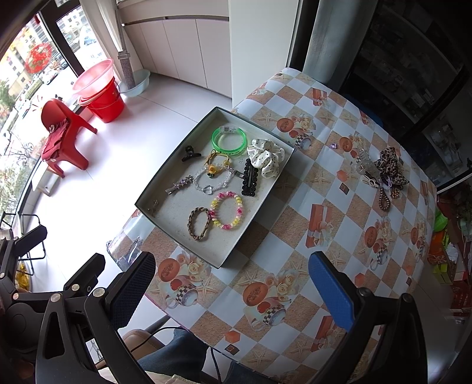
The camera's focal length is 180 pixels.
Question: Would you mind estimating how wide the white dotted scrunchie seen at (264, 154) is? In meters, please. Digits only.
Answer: 0.068

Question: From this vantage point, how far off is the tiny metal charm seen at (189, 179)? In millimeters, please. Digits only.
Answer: 367

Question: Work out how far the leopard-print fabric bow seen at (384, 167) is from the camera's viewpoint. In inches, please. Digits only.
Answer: 13.7

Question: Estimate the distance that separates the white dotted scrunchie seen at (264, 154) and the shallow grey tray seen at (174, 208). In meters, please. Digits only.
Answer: 0.209

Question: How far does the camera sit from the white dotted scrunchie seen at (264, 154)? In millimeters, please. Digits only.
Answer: 327

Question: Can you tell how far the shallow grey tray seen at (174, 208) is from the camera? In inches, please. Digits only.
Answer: 14.2

